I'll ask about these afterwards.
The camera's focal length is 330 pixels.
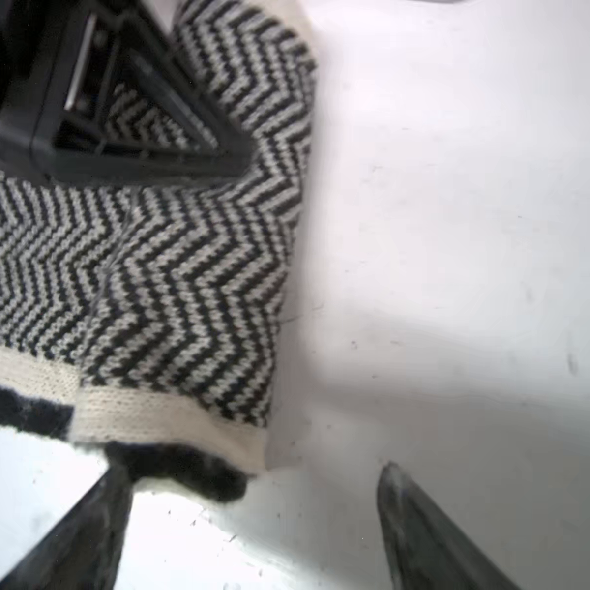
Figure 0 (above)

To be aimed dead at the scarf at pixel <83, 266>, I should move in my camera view up.
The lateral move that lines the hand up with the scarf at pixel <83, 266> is 8.8 centimetres left.
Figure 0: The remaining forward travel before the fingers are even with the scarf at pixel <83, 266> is 9.7 centimetres.
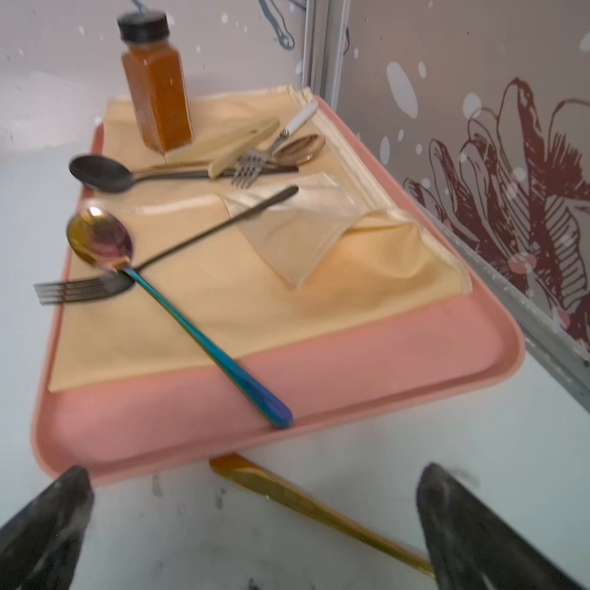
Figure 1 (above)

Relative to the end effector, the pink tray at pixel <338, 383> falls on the right.
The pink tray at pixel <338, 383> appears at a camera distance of 18.8 centimetres.
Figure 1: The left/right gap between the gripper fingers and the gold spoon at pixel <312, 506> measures 2.8 centimetres right.
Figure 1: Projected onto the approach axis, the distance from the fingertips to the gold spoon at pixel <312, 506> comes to 3.2 centimetres.
